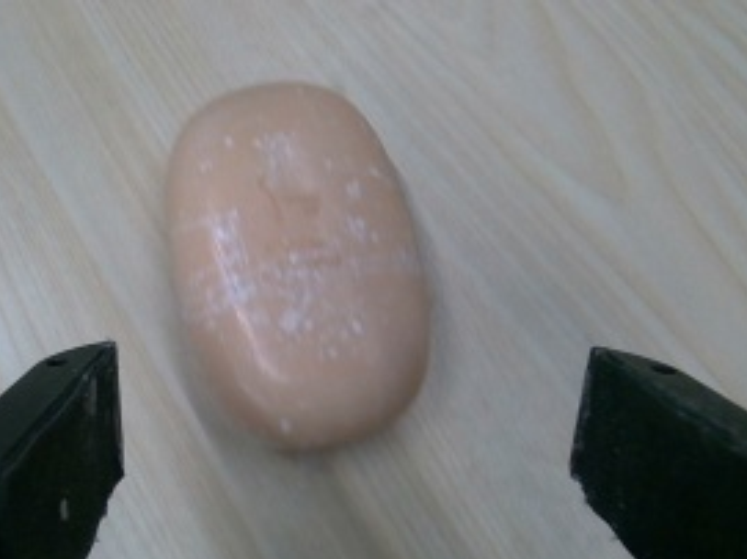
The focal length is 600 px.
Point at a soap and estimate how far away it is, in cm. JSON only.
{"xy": [299, 260], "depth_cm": 13.3}
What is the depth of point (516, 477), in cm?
14.9
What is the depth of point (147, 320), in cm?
15.8
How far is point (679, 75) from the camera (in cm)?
17.0
